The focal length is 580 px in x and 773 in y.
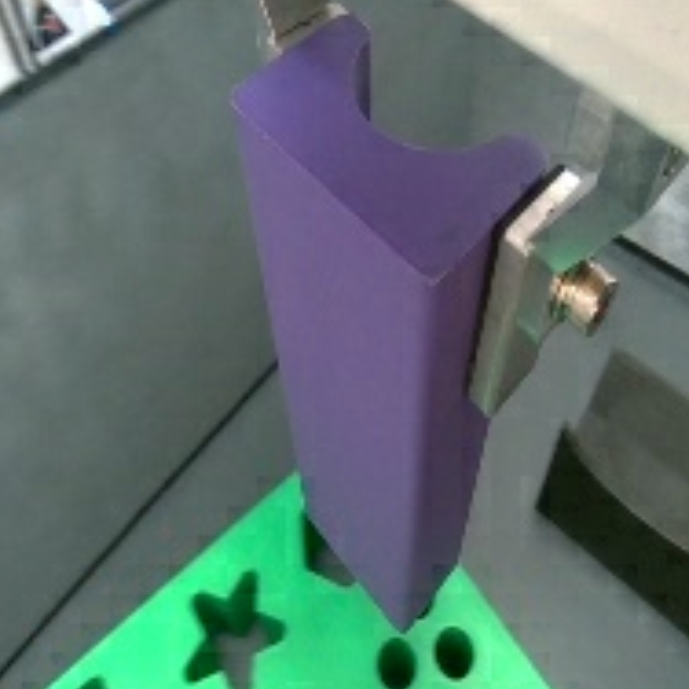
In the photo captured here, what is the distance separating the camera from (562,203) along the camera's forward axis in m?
0.109

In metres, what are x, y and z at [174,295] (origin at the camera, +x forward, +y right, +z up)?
(0.421, -0.123, 0.026)

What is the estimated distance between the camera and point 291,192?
5.04 inches

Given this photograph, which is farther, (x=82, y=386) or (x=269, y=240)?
(x=82, y=386)

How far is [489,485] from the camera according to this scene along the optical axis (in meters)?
0.405

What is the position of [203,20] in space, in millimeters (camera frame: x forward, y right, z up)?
(442, -105, 181)

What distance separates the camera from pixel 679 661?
336 millimetres

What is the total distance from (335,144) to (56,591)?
0.346m

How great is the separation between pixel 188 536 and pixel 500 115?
41.4cm

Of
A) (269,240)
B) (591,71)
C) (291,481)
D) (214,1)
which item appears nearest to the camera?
(591,71)

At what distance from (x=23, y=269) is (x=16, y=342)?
35mm

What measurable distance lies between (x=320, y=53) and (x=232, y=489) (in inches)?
12.30

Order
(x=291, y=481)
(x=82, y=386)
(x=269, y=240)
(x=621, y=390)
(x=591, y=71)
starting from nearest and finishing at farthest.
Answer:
1. (x=591, y=71)
2. (x=269, y=240)
3. (x=291, y=481)
4. (x=82, y=386)
5. (x=621, y=390)

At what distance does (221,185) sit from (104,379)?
138 mm

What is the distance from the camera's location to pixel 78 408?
1.260 feet

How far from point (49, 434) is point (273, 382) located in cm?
16.1

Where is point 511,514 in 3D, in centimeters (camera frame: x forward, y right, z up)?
(39.2, 11.6, -8.9)

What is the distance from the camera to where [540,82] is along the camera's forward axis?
55.1cm

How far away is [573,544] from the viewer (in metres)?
0.379

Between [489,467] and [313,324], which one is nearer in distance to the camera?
[313,324]

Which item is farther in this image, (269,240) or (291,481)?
(291,481)

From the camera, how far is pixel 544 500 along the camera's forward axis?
382mm

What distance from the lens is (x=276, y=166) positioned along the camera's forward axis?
12.8 cm
